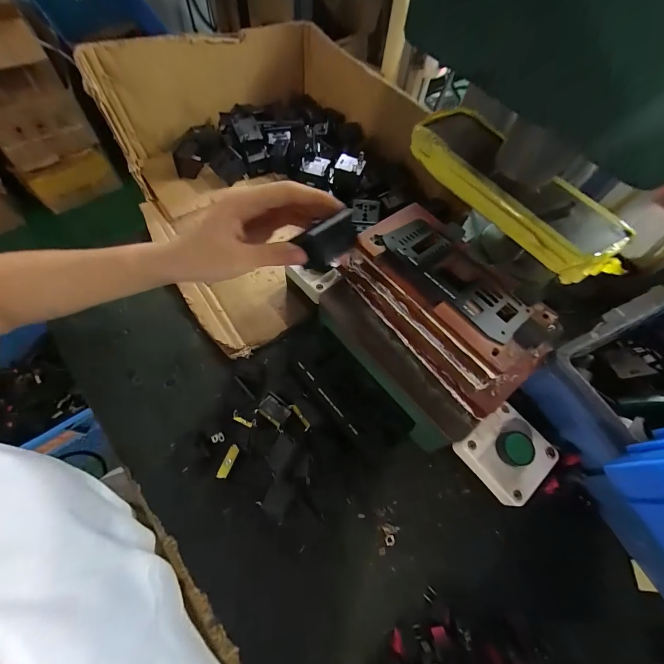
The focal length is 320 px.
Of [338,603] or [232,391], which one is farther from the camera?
[232,391]

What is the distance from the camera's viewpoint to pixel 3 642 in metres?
0.140

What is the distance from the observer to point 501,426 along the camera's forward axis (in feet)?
0.970

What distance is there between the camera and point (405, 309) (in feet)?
1.008

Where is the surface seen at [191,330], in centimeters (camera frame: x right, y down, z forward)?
(-16.6, -0.2, 37.7)

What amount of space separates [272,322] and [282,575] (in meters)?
0.251

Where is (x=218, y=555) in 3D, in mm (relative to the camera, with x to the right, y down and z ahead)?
(-101, 199, 282)

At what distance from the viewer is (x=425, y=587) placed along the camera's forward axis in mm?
278

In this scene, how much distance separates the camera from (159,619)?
213 mm

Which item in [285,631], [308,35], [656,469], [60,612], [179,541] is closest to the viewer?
[60,612]

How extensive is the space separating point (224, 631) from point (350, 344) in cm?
26.5

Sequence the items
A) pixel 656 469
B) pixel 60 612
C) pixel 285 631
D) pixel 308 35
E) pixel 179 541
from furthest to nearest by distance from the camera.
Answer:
pixel 308 35 → pixel 179 541 → pixel 285 631 → pixel 656 469 → pixel 60 612

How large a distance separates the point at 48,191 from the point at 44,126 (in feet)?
0.874

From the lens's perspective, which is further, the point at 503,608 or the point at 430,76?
the point at 430,76

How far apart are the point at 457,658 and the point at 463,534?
0.088 metres

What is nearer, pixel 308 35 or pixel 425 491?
pixel 425 491

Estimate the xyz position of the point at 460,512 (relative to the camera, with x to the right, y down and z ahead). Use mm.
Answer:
(127, 179, 314)

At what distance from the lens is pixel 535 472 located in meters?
0.278

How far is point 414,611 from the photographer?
0.882ft

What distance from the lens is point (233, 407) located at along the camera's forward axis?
0.324 m

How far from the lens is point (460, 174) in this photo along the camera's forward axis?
0.208 meters

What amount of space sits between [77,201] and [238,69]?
1129mm

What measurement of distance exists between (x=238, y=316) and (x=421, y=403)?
0.233 metres
